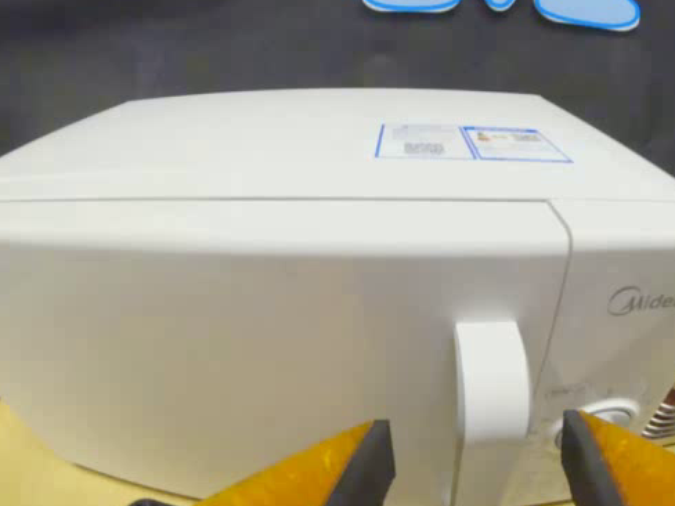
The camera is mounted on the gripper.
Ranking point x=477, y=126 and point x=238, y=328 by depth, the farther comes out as point x=477, y=126.
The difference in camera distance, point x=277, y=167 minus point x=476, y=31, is -26.1 cm.
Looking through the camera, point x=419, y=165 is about 17.6 cm away.
